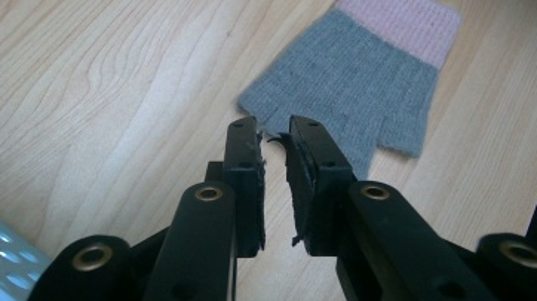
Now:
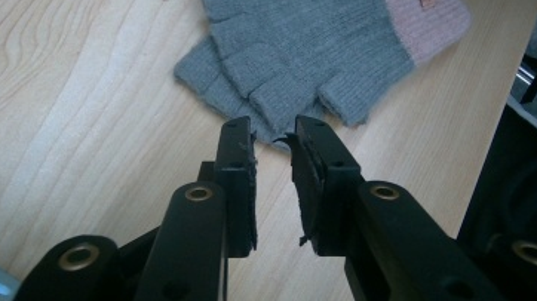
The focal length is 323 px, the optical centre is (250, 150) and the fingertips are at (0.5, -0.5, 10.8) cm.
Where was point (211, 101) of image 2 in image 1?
[271, 132]
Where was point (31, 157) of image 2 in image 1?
[106, 175]
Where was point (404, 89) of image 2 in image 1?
[453, 126]
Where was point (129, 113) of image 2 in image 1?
[195, 138]
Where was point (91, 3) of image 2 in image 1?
[163, 37]
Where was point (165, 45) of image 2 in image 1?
[228, 77]
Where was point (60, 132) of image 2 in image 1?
[131, 153]
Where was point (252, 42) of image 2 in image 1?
[306, 78]
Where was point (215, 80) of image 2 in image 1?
[275, 112]
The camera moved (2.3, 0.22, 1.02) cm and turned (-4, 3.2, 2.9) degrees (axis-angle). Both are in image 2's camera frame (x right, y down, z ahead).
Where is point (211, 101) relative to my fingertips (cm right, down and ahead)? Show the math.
Same point in image 1: (271, 132)
Lens distortion: small
Without the rotation = (271, 132) rotated by (4, -3.2, -2.9) degrees = (251, 109)
Parallax in x = 251 - 211 = 40 px
Pixels from centre = 251 - 250 = 1 px
Depth = (focal length * move right - pixels from centre * move ahead) / parallax = (323 * 2.3 - 1 * 1.02) / 40 = (742.9 - 1.02) / 40 = 741.88 / 40 = 18.5 cm
Right of the camera = (x - centre x) * depth / focal length = (211 - 250) * 18.5 / 323 = -2.2 cm
Down from the camera = (y - centre y) * depth / focal length = (101 - 150) * 18.5 / 323 = -2.8 cm
Offset = (right, down, depth) - fingertips = (-2.2, -2.8, 18.5) - (0.5, -0.5, 10.8) = (-2.7, -2.3, 7.7) cm
Between the fingers? no
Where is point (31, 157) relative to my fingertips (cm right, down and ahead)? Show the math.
Same point in image 1: (106, 175)
Lens distortion: small
Without the rotation = (106, 175) rotated by (4, -3.2, -2.9) degrees = (85, 161)
Parallax in x = 85 - 31 = 54 px
Pixels from centre = 85 - 250 = -165 px
Depth = (focal length * move right - pixels from centre * move ahead) / parallax = (323 * 2.3 - (-165) * 1.02) / 54 = (742.9 - (-168.3)) / 54 = 911.2 / 54 = 16.9 cm
Right of the camera = (x - centre x) * depth / focal length = (31 - 250) * 16.9 / 323 = -11.5 cm
Down from the camera = (y - centre y) * depth / focal length = (157 - 150) * 16.9 / 323 = 0.4 cm
Offset = (right, down, depth) - fingertips = (-11.5, 0.4, 16.9) - (0.5, -0.5, 10.8) = (-12.0, 0.9, 6.1) cm
Between the fingers? no
